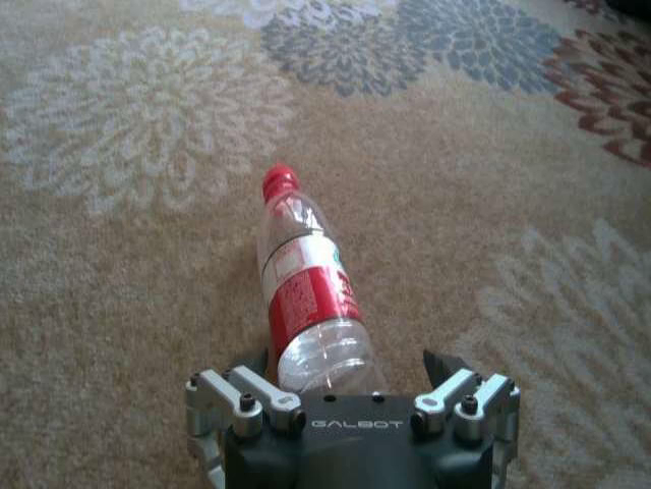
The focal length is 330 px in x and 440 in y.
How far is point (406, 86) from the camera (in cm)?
48.9
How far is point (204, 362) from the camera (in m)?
0.23
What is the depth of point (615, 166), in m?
0.42
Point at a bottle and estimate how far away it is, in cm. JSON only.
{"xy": [321, 343], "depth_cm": 19.1}
